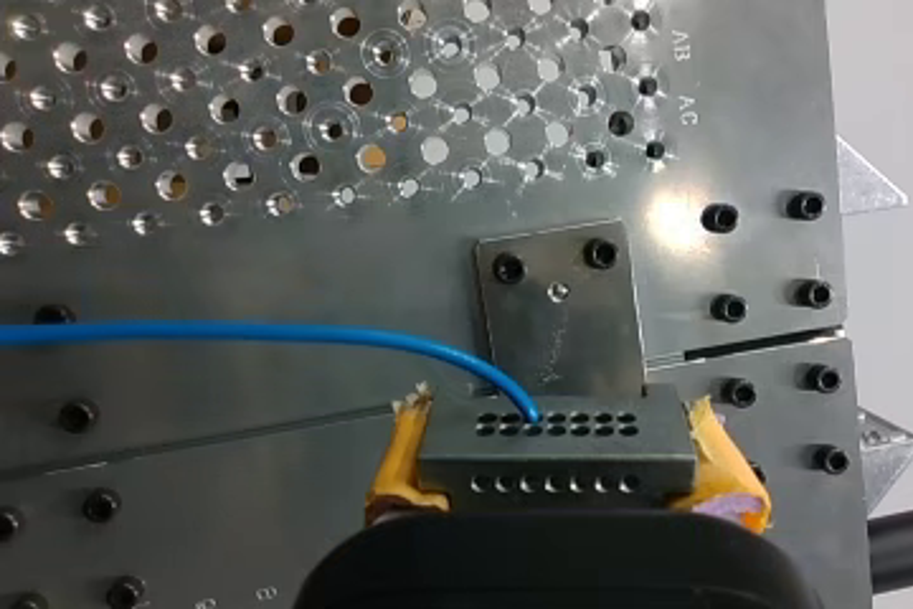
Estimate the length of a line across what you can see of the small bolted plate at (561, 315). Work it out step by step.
Actual size ≈ 4.9 cm
Edge pixels: (488, 327), (636, 306)
Size in pixels = √((636 - 488)² + (327 - 306)²) = 149 px
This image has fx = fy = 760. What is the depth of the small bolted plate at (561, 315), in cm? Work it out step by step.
Distance from the camera = focal length × actual size / size in pixels = 760 × 4.9 / 149 = 25.0 cm
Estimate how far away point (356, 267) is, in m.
0.243
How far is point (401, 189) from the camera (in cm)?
24.1
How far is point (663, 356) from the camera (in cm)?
25.9
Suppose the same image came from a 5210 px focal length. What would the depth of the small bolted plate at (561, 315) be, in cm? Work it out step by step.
Distance from the camera = focal length × actual size / size in pixels = 5210 × 4.9 / 149 = 171.3 cm
